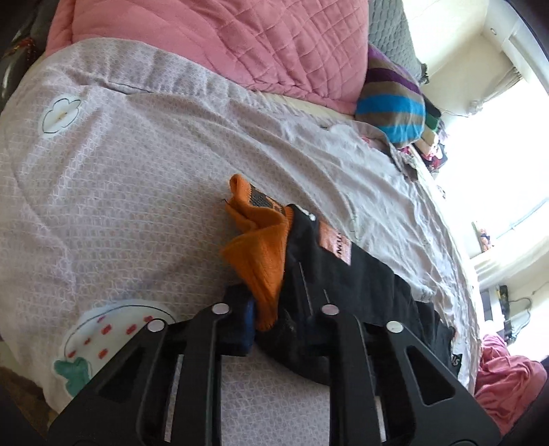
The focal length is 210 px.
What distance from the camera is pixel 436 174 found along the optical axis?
202.5cm

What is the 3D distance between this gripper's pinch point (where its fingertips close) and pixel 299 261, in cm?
1.9

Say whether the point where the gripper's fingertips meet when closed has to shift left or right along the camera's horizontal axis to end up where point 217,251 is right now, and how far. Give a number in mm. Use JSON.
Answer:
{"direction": "left", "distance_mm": 31}

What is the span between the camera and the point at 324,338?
6.6 cm

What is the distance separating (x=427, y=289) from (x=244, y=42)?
17.96 inches

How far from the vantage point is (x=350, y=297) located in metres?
0.15

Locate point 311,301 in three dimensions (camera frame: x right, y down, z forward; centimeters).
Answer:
(1.6, 3.5, 8.4)

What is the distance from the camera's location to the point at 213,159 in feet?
0.46

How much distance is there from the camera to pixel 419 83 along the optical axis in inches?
44.46

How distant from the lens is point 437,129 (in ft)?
4.27

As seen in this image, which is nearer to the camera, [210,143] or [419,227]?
[210,143]

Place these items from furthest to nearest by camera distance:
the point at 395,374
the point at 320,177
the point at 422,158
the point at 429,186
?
the point at 422,158 → the point at 429,186 → the point at 320,177 → the point at 395,374

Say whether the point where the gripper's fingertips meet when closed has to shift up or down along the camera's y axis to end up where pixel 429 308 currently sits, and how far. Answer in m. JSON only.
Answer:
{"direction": "down", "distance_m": 0.099}

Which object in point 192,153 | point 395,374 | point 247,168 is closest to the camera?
point 395,374

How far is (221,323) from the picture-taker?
0.231ft

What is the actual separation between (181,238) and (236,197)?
37 millimetres

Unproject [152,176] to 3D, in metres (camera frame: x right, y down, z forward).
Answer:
(-0.069, -0.024, 0.105)

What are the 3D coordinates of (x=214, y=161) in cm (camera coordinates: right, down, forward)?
(-4.1, -4.0, 14.0)

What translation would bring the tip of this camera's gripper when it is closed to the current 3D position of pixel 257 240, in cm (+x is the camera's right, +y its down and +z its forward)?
(-0.7, -2.5, -3.7)

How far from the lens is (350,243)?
18.6cm

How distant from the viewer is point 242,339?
64mm

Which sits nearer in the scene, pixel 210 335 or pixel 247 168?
pixel 210 335

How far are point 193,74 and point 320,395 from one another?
274 millimetres

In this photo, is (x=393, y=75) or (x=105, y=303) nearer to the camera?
(x=105, y=303)

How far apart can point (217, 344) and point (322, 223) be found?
0.13 m

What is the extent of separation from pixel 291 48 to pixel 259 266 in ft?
1.09

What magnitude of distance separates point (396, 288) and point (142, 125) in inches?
10.90
